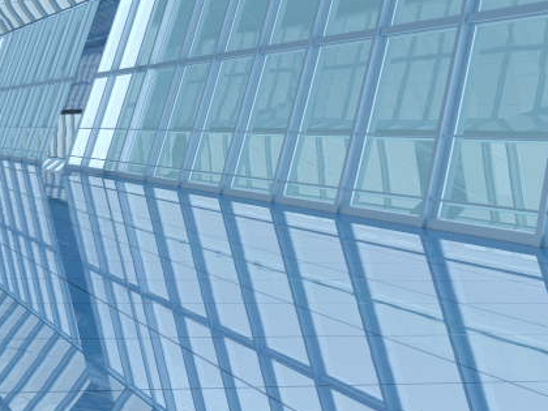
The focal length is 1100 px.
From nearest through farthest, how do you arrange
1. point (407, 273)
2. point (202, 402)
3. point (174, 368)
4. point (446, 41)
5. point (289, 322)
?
1. point (202, 402)
2. point (174, 368)
3. point (289, 322)
4. point (407, 273)
5. point (446, 41)

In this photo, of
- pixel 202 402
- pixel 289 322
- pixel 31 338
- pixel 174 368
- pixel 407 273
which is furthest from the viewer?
pixel 407 273

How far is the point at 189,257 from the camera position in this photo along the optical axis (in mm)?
8597

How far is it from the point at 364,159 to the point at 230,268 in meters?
30.1

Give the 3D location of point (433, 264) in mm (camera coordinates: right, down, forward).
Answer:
(1147, 363, 9053)

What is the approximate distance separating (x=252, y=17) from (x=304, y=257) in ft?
100

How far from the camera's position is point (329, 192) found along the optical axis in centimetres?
3733

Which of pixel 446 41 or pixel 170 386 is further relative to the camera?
pixel 446 41

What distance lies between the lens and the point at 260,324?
577cm

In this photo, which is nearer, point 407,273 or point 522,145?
point 407,273

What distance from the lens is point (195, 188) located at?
1961 cm

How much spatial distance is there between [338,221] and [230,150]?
5.41 metres

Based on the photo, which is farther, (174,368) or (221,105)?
(221,105)

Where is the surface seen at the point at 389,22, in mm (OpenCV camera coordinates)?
(1554, -2276, 14967)

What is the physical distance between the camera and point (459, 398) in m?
4.41

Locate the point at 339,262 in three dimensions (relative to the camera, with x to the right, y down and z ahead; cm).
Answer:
(46, 36, 879)

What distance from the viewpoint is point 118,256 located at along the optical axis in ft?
27.6

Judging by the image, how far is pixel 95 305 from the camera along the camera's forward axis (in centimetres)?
603

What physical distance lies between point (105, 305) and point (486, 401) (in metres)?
2.26

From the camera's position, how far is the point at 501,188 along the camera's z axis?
1633 inches

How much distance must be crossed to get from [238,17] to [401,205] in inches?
310

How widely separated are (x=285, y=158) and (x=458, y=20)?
4201mm

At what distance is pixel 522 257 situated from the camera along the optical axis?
392 inches
